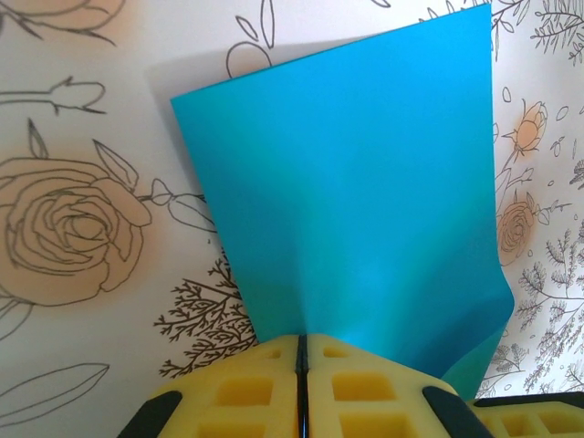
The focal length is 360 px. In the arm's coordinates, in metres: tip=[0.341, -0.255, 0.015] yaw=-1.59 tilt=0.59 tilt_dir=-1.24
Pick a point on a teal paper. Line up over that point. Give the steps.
Teal paper: at (343, 159)
Spot straight below the gripper: (300, 347)
Offset right in the image ~ 0.011 m
Offset up in the image ~ 0.048 m
Image right, in the arm's axes = (cos(yaw), sin(yaw)) = (cos(-1.59), sin(-1.59)) = (-0.019, -1.000)
Image up, in the arm's axes = (-sin(yaw), cos(yaw)) = (1.000, -0.019)
Move = offset right * image right + offset up * image up = 0.011 * (-0.019, -1.000) + 0.048 * (1.000, -0.019) = (0.048, -0.012) m
Goal = tip + move = (0.341, -0.255) + (0.048, -0.012) = (0.389, -0.267) m
Distance to move = sqrt(0.048**2 + (-0.012)**2) = 0.049 m
Already lined up (within 0.02 m)? 0.049 >= 0.02, so no
